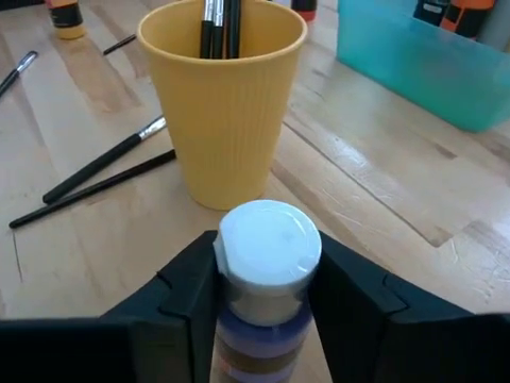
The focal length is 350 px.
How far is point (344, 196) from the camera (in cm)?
23.5
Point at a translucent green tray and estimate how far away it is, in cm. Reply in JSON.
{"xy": [475, 84], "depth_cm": 25.7}
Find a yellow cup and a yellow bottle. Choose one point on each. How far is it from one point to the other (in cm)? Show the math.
Yellow cup: pixel (222, 96), depth ≈ 15.9 cm
Yellow bottle: pixel (62, 20), depth ≈ 39.1 cm
Gap across the image ≈ 24.3 cm
Depth gap = 39.1 − 15.9 = 23.2 cm
Straight-line distance = √(gap across the image² + depth gap²) = √(24.3² + 23.2²) = 33.6 cm
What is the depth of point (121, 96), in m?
0.320
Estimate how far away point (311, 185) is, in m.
0.242
